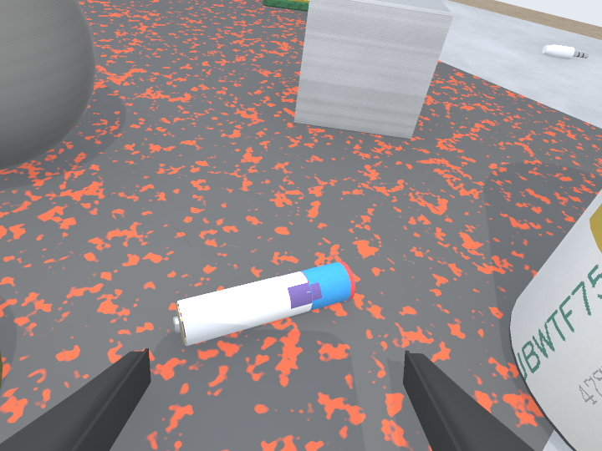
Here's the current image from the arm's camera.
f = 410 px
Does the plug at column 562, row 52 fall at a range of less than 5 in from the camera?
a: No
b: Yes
a
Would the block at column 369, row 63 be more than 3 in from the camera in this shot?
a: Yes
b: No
a
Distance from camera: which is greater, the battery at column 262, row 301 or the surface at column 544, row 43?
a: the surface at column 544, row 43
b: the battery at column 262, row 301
a
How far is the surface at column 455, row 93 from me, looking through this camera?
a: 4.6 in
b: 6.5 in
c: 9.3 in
c
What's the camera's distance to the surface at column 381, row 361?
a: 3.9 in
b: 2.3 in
a
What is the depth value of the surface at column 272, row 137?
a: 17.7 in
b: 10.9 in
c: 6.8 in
c
